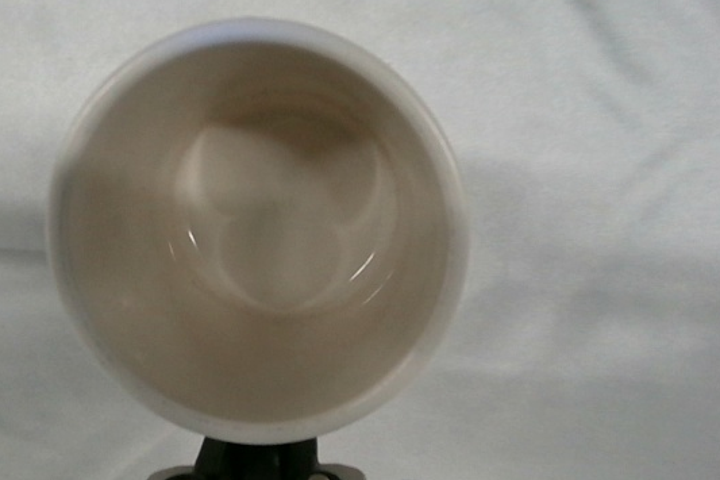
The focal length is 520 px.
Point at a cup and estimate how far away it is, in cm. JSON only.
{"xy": [257, 219], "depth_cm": 19.2}
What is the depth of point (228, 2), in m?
0.254
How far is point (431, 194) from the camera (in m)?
0.178
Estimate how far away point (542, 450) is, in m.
0.276
